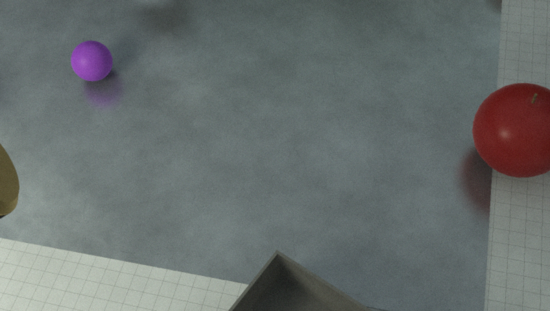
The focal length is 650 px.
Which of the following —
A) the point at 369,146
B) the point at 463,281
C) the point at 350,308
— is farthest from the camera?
the point at 369,146

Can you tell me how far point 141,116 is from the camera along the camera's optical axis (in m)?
0.673

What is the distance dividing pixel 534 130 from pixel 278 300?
25.4cm

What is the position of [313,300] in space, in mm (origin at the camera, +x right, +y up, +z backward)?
(32, -121, -541)

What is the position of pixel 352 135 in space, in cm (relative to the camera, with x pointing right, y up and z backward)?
(7.6, 2.0, -63.9)

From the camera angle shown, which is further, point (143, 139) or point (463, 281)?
point (143, 139)

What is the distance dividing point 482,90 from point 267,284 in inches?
11.81

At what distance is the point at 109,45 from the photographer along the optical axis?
73.6cm

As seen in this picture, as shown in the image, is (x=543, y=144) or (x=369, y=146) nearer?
(x=543, y=144)

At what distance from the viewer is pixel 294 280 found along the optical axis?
1.786 ft

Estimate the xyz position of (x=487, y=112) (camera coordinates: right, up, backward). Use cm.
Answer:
(18.3, 3.7, -56.3)

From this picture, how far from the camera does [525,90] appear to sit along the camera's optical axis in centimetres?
55.7

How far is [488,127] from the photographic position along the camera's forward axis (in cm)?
55.8

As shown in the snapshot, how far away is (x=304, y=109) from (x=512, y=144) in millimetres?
208

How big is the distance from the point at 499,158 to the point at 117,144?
1.192 ft

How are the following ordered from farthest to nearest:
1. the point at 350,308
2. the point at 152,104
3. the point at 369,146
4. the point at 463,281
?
the point at 152,104 → the point at 369,146 → the point at 463,281 → the point at 350,308

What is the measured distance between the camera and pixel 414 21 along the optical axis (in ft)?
2.362

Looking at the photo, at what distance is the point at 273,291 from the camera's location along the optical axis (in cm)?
54.9

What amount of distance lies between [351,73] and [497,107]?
0.175 metres

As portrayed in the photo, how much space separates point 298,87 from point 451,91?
6.08 inches

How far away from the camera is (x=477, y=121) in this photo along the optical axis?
1.883 feet

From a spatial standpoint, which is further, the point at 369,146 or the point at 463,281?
the point at 369,146

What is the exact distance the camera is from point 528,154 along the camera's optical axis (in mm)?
544
